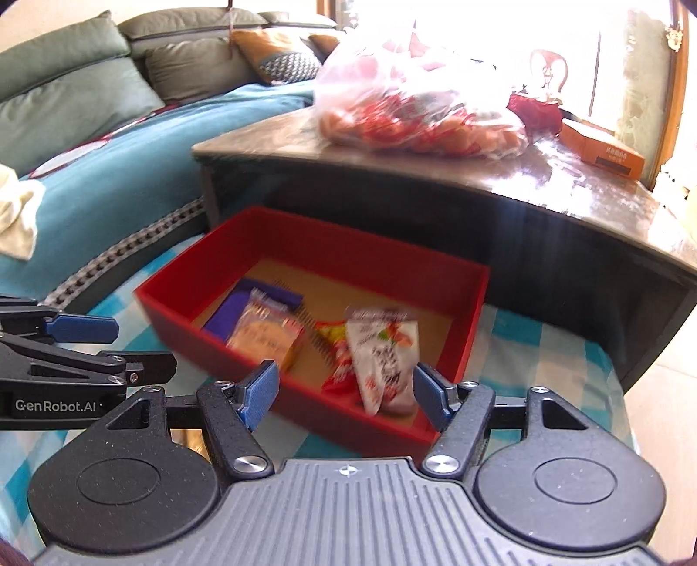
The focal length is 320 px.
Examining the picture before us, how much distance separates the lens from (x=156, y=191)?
374 mm

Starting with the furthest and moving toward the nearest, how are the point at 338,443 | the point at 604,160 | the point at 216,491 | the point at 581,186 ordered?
the point at 604,160, the point at 581,186, the point at 338,443, the point at 216,491

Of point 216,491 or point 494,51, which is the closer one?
point 216,491

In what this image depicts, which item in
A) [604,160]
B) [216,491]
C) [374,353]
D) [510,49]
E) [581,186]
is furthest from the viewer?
[510,49]

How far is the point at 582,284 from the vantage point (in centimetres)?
26.0

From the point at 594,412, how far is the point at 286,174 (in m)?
0.394

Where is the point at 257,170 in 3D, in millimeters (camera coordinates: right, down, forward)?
(-102, -139, 344)

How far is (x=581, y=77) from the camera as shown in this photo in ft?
6.718

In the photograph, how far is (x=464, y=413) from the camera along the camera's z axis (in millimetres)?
76

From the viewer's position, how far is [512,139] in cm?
30.9

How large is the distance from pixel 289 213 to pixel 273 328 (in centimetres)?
14.7

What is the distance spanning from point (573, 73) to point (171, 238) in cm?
376.8

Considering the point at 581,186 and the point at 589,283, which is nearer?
the point at 589,283

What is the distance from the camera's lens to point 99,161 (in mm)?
347

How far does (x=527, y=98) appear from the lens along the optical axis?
0.384 m

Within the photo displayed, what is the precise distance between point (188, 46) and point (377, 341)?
1322 millimetres

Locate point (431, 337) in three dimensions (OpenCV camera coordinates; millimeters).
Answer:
(83, 44, 310)

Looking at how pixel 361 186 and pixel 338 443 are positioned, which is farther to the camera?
pixel 361 186

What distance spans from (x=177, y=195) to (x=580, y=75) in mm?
3677

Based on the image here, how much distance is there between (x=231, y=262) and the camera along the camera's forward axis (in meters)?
0.369

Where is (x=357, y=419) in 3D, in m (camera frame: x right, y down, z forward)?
(0.006, 0.074, 0.181)

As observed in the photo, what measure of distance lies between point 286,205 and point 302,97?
0.495 m

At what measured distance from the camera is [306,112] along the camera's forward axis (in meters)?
0.505
